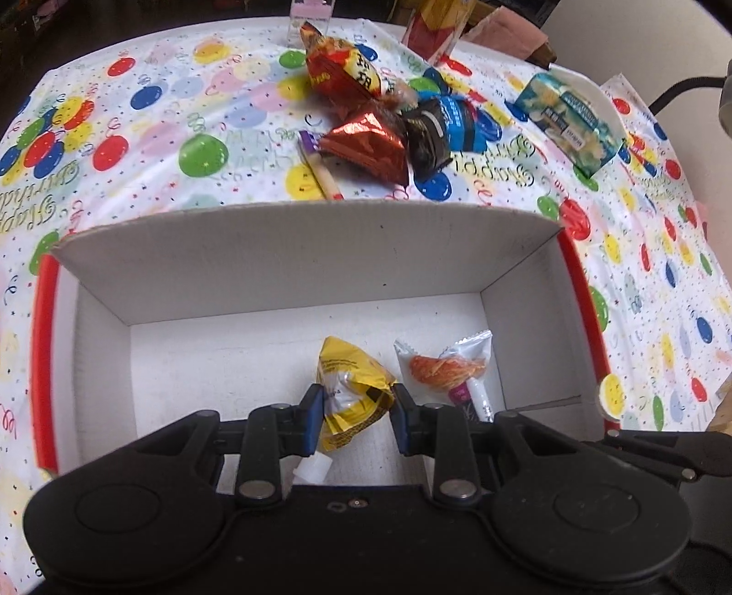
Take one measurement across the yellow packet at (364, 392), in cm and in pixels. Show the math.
Real size: about 2.7 cm
Edge pixels: (327, 394), (390, 391)
Size in the image = sqrt((390 - 327)^2 + (394 - 391)^2) = 63 px
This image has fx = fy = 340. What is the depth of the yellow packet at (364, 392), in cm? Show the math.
Depth = focal length * real size / size in the image = 340 * 2.7 / 63 = 14.6 cm
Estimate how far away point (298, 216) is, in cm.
14.1
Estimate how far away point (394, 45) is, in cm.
36.1
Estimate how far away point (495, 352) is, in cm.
25.8
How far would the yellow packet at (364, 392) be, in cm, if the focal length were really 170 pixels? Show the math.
Depth = focal length * real size / size in the image = 170 * 2.7 / 63 = 7.3 cm
